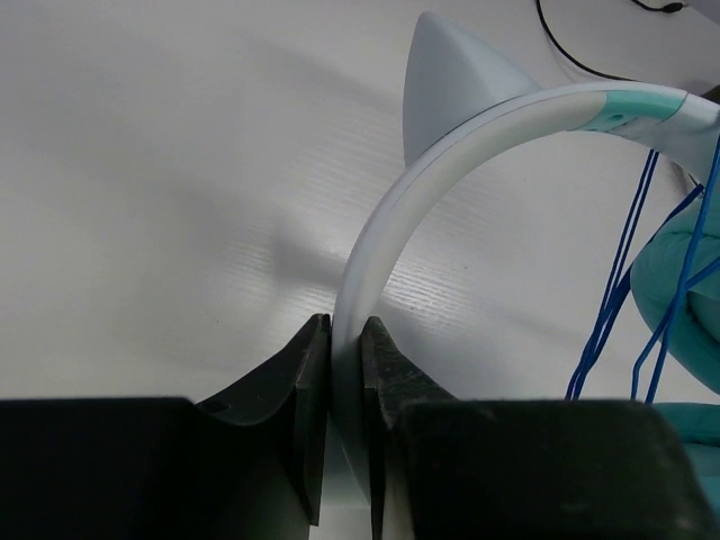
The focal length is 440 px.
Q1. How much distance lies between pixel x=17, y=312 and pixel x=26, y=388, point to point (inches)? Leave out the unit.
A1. 1.3

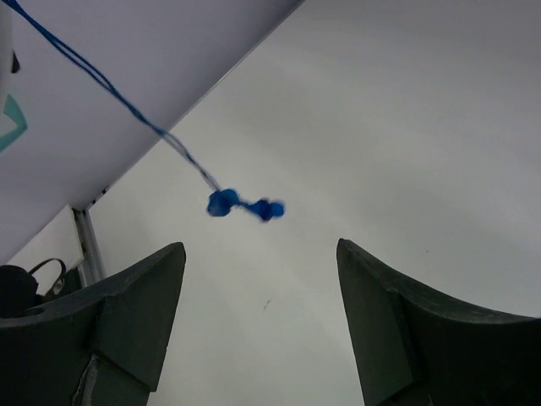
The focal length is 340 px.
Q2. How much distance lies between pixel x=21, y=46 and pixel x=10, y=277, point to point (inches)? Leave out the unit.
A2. 14.3

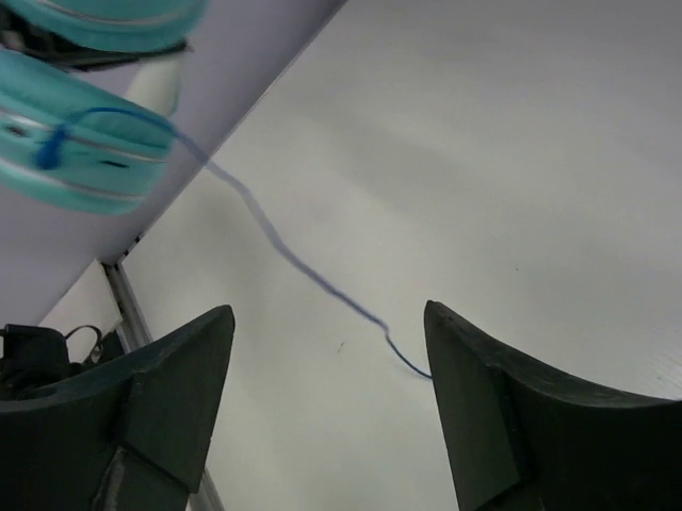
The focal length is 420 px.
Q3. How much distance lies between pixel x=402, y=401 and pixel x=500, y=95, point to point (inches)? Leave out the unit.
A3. 12.7

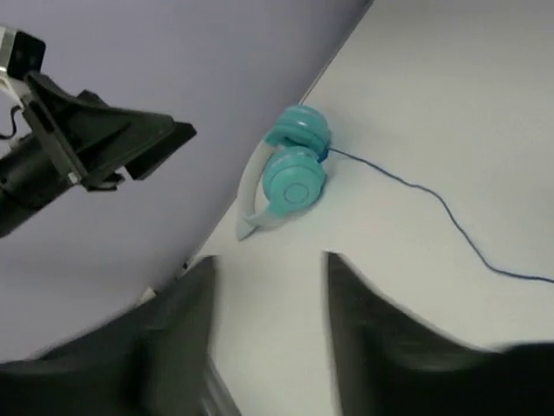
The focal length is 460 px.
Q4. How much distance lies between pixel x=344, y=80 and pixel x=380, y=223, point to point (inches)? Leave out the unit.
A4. 11.8

